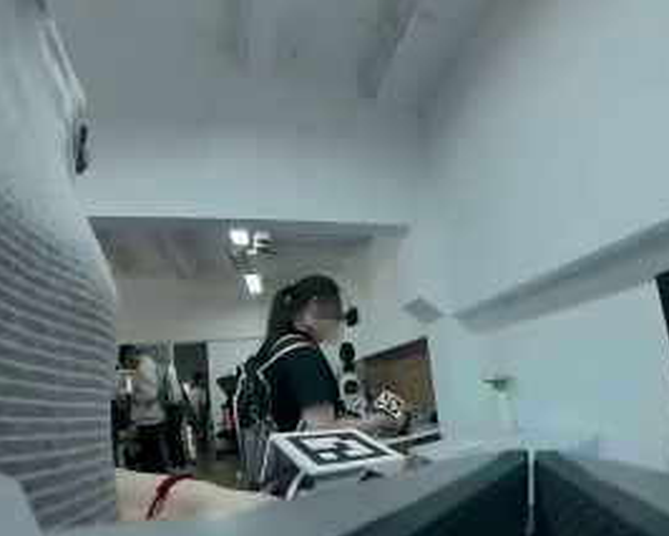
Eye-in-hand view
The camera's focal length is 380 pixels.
### Pixel column 667, row 159 or pixel column 451, row 197, which one's closer?
pixel column 667, row 159

### Pixel column 235, row 330 or pixel column 303, row 512, which one's closer?
pixel column 303, row 512

### What distance is pixel column 441, row 174 from the camera at, in feet?
8

### Tell me the distance from the camera to pixel column 408, row 142. I need it in feet.
9

### Would you say pixel column 378, row 41 lies more than 6.2 feet from where the camera is? Return a boolean.
True

### How far is pixel column 378, row 41 from pixel column 235, row 330, in feet?
14

### Length of the straight line joining pixel column 667, row 159 and pixel column 451, row 197, in feet?
5

